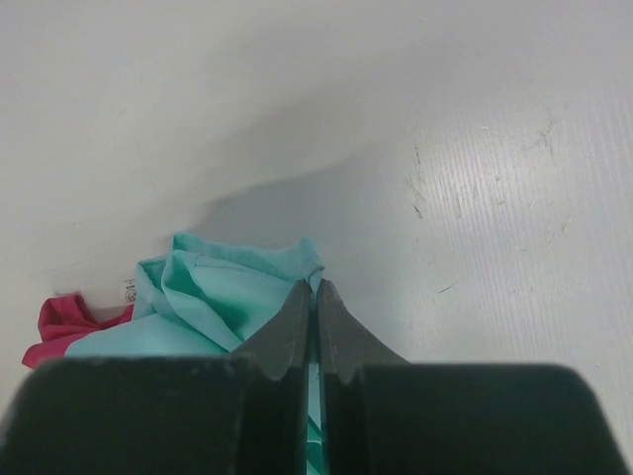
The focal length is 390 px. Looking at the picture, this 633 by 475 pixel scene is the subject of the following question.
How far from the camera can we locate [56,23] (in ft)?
1.056

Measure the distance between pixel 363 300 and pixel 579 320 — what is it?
16.8 centimetres

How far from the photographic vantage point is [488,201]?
0.287m

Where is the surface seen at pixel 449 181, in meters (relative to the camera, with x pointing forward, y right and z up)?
(0.289, 0.099, 0.046)

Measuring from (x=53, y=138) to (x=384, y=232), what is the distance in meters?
0.312

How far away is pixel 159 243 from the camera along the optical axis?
14.12 inches

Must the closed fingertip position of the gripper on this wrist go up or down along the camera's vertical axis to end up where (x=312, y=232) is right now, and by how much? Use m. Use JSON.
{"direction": "up", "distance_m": 0.026}

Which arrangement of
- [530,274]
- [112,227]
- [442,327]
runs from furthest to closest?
[112,227]
[442,327]
[530,274]

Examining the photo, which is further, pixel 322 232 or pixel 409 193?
pixel 322 232

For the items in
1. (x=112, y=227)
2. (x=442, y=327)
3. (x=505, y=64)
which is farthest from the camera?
(x=112, y=227)

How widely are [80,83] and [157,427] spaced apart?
0.390 metres

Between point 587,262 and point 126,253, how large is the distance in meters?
0.395

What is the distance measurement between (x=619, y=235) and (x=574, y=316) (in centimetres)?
6.9

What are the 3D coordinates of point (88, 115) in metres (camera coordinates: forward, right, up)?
(0.339, -0.203, 0.113)

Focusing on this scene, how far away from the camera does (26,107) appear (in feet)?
1.149

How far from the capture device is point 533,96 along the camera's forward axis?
263 millimetres

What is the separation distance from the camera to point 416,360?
1.097ft

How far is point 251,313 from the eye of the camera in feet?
0.608

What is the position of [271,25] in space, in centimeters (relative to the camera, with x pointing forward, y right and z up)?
(28.6, -3.4, 16.3)

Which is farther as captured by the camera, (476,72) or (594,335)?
(594,335)

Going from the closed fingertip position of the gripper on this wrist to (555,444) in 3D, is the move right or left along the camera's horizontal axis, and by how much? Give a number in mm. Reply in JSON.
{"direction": "right", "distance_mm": 20}

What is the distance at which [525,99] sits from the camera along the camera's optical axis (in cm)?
26.4

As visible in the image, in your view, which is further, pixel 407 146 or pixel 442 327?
pixel 442 327

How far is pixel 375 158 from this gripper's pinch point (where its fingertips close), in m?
0.174

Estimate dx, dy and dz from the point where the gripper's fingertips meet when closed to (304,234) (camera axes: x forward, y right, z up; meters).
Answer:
(0.176, -0.010, 0.025)

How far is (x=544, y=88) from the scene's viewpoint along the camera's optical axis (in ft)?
0.852

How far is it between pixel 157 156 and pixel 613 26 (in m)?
0.346
